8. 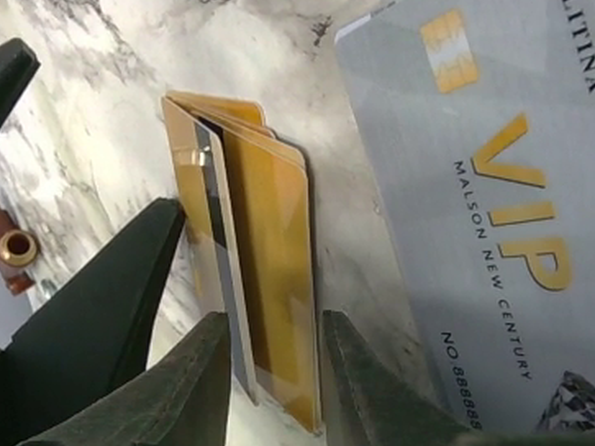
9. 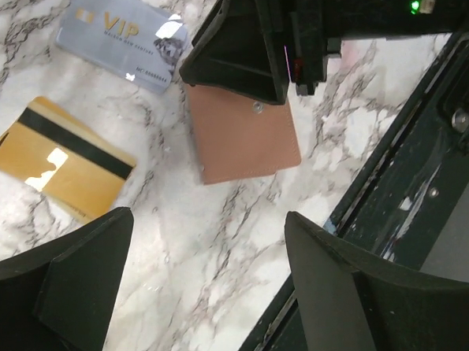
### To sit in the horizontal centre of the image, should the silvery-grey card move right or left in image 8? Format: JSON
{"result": "left"}

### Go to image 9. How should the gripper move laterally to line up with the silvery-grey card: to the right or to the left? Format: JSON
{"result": "left"}

